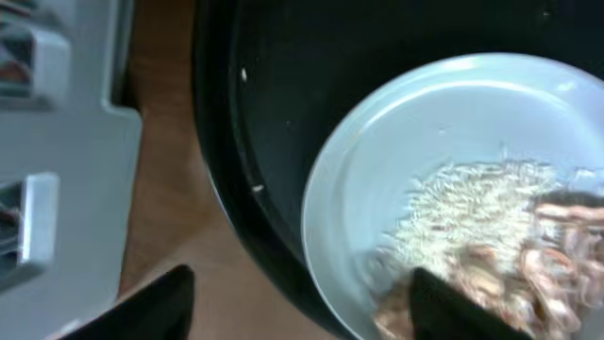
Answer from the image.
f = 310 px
Euclidean distance to the shallow black tray at pixel [294, 57] from fingertips = 5.5 inches.
